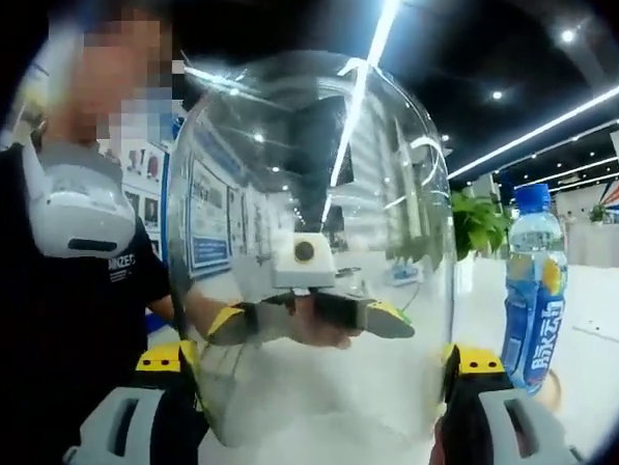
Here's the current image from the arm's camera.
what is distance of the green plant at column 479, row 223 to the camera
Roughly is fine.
0.43 m.
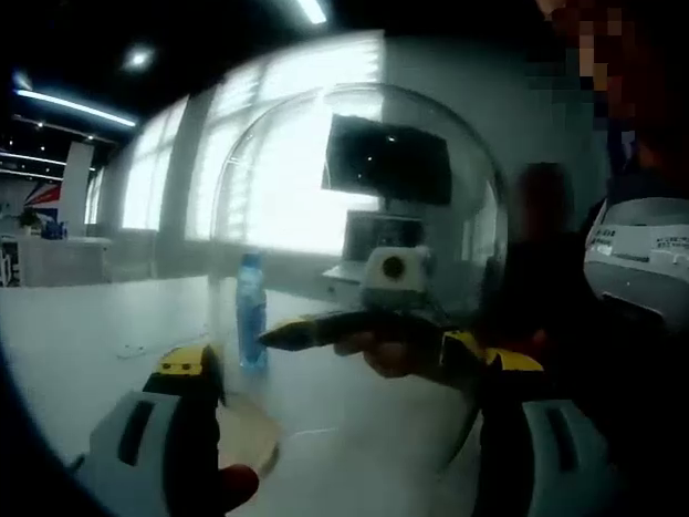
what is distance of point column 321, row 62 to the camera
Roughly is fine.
1.37 m.
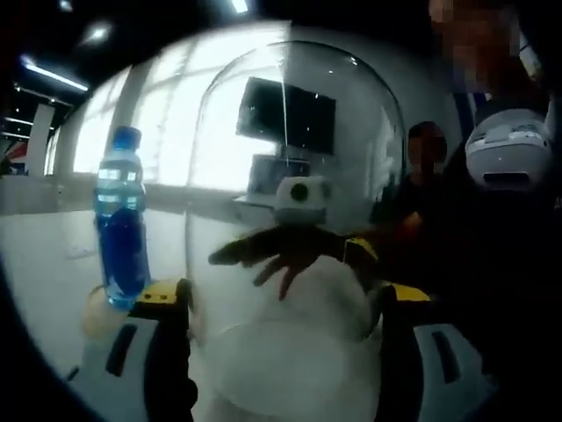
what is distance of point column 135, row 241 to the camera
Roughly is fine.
0.14 m.
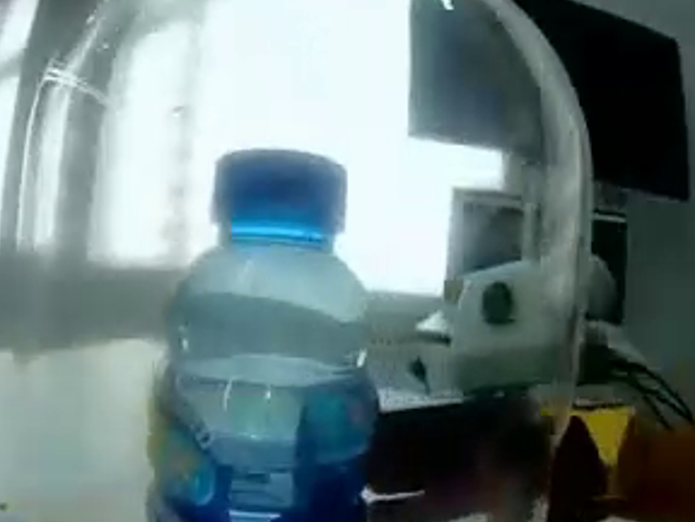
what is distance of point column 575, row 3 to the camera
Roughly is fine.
0.94 m.
